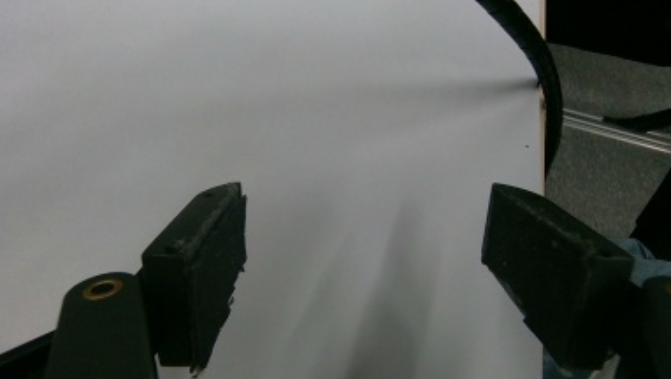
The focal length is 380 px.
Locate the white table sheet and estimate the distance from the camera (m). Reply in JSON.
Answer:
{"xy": [225, 88], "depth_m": 0.221}

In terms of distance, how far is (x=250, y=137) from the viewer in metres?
0.198

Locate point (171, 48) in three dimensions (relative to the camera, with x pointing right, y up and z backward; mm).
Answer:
(-105, 91, -241)

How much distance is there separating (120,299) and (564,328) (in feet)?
0.274

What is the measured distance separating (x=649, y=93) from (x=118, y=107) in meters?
1.467

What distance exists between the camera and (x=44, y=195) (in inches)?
6.59

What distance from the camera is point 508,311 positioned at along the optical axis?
149 mm

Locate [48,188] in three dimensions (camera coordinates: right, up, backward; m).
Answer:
(-0.130, 0.000, -0.170)

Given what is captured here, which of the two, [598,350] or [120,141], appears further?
[120,141]

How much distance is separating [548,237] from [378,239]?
0.291ft

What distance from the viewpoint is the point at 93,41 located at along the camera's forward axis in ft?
0.790

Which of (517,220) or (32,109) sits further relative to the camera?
(32,109)

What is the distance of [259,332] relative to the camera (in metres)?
0.138

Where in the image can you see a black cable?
[529,53]

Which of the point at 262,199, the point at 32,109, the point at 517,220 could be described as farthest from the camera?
the point at 32,109

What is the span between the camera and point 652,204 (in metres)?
0.380

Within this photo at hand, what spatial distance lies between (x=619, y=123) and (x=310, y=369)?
126.6 cm

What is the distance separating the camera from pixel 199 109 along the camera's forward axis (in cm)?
20.8

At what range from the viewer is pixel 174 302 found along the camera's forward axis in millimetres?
69
